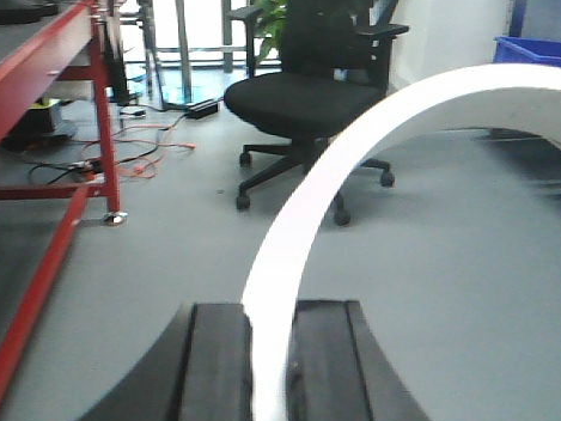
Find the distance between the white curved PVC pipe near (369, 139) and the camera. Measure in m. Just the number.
0.12
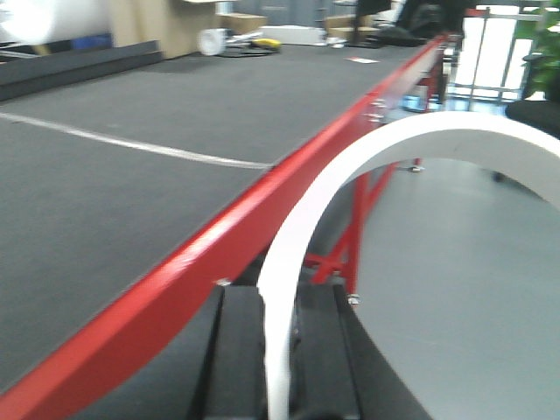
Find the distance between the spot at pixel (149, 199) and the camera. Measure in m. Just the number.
0.63
